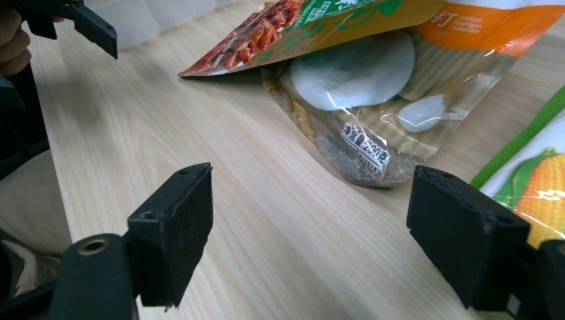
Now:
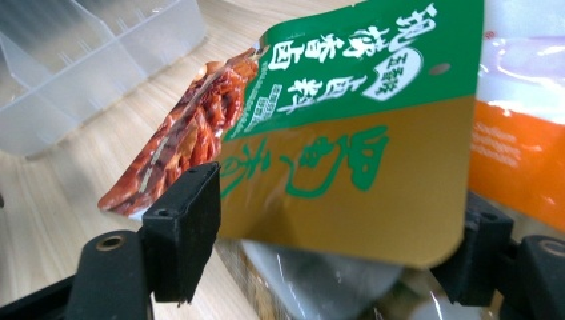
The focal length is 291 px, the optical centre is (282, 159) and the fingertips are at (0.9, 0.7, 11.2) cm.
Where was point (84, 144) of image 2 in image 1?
[162, 45]
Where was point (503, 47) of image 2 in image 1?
out of view
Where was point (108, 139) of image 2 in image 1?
[182, 42]
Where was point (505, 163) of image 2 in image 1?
[472, 32]
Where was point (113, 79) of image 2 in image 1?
[186, 7]
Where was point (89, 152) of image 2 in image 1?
[166, 50]
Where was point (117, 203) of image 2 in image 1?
[195, 73]
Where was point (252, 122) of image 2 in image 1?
[306, 22]
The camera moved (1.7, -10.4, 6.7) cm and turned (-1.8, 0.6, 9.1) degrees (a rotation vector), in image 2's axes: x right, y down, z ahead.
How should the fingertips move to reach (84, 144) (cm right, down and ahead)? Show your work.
In image 1: (162, 45)
Lens distortion: small
Corrected for the turn = (162, 45) rotated by (1.8, -0.6, -9.1) degrees = (139, 55)
Shift in y = 55 − 144 = -89 px
Pixels from centre = 55 − 159 = -104 px
Depth = (focal length × move down − pixels from centre × move ahead) ÷ shift = (291 × (-10.4) − (-104) × 6.7) ÷ (-89) = (-3026.4 − (-696.8)) ÷ (-89) = -2329.6 ÷ (-89) = 26.2 cm
Right of the camera ≈ -18.0 cm
Down from the camera ≈ -1.4 cm
Offset = (right, down, depth) − fingertips = (-18.0, -1.4, 26.2) − (0.9, 0.7, 11.2) = (-18.9, -2.1, 15.0) cm
Would the fingertips close on that exact spot? no
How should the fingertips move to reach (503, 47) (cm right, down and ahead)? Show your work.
In image 1: out of view, so can't triangulate
Depth ≈ 13.2 cm
Right of the camera = (x − centre x) × depth ÷ focal length = (503 − 282) × 13.2 ÷ 291 = 10.0 cm
Down from the camera = (y − centre y) × depth ÷ focal length = (47 − 159) × 13.2 ÷ 291 = -5.1 cm
Offset = (right, down, depth) − fingertips = (10.0, -5.1, 13.2) − (0.9, 0.7, 11.2) = (9.1, -5.8, 2.0) cm
Would the fingertips close on that exact spot? no
